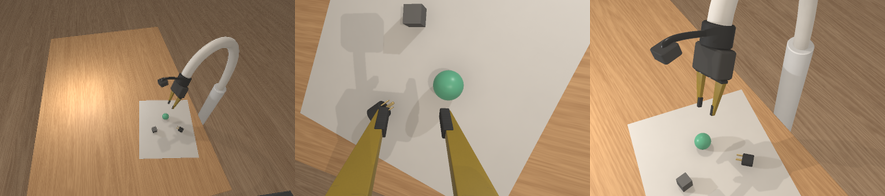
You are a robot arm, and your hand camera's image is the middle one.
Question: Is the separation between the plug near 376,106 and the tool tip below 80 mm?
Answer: no

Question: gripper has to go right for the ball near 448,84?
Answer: yes

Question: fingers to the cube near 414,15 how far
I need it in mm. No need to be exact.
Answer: I'd put it at 169 mm.

